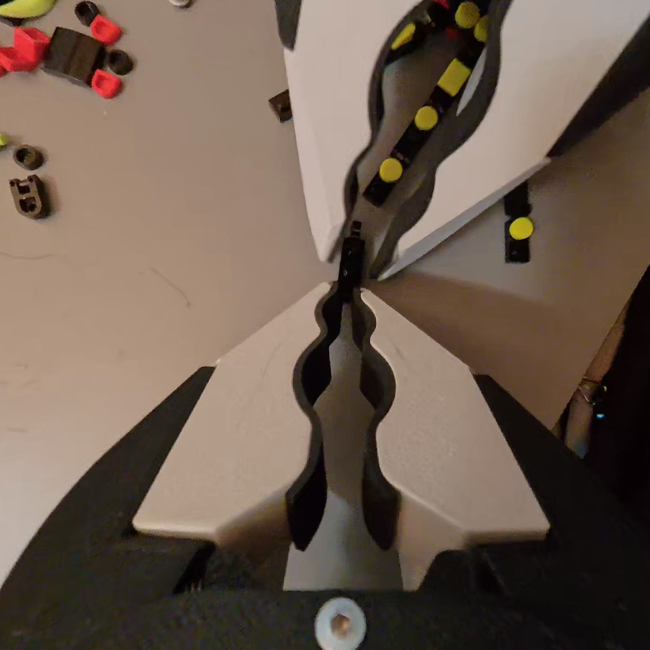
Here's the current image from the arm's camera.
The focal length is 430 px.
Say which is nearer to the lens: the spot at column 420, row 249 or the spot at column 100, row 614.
The spot at column 100, row 614
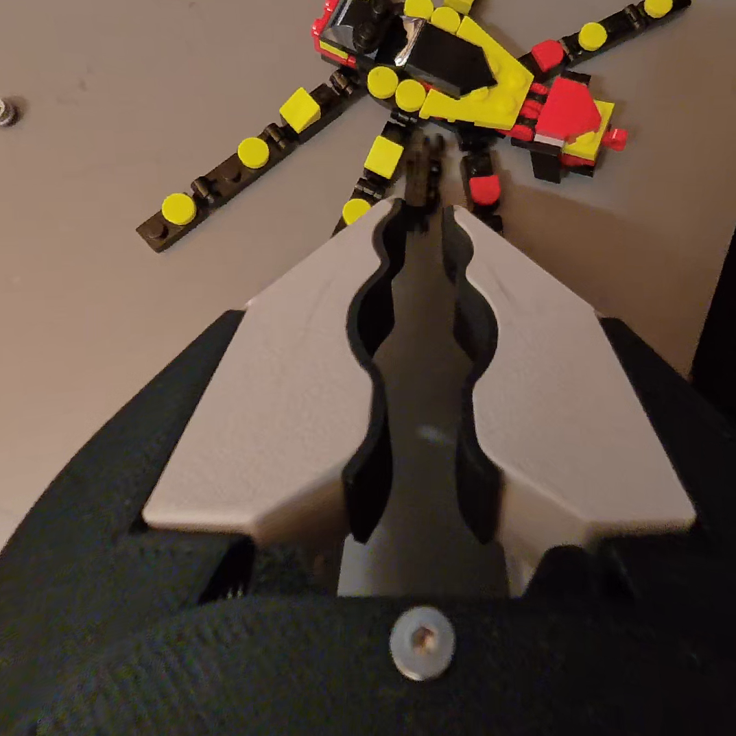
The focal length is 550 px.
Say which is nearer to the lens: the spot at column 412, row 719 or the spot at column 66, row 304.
The spot at column 412, row 719
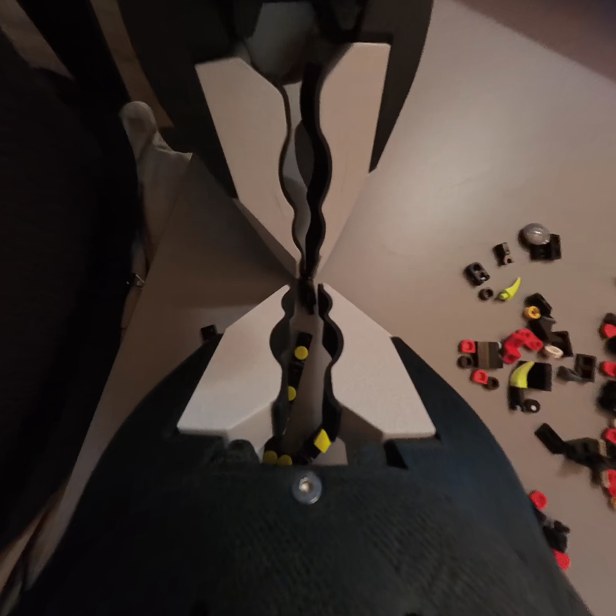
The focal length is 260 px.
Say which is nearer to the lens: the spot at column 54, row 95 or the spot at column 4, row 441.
The spot at column 4, row 441
